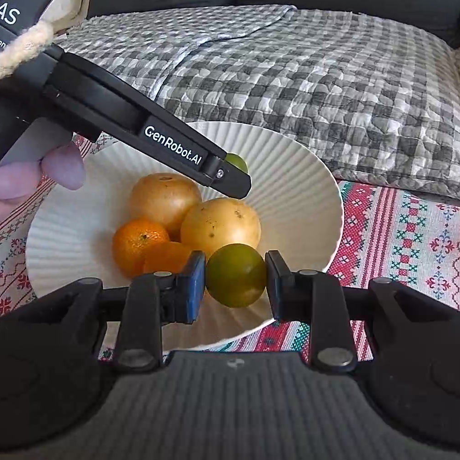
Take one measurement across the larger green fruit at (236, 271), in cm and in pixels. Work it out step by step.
Physical size ~ 2.9 cm
Edge pixels: (236, 243), (236, 307)
Apparent size = 307 - 243 = 64 px
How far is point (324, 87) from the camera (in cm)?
30.7
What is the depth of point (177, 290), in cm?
10.5
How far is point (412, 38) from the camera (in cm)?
51.1
